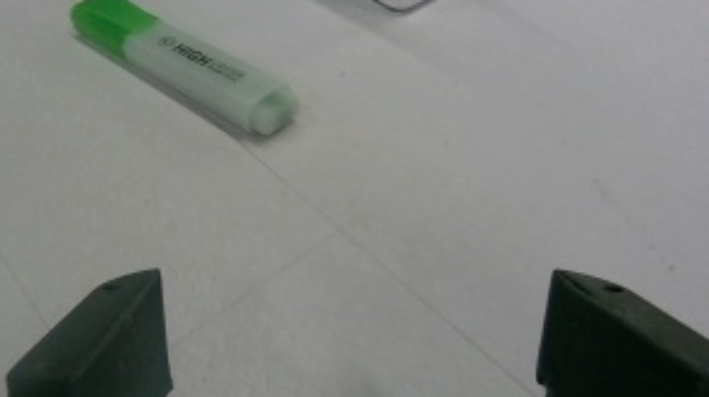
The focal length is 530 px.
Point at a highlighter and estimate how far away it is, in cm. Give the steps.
Position in the image: (188, 59)
Edges: (171, 86), (195, 40)
Size in the image = √((195 - 171)² + (86 - 40)²) = 52 px
Physical size ≈ 2.1 cm
Depth = focal length × physical size / size in the image = 530 × 2.1 / 52 = 21.4 cm
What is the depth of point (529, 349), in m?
0.156
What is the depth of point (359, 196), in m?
0.189
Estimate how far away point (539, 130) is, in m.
0.211
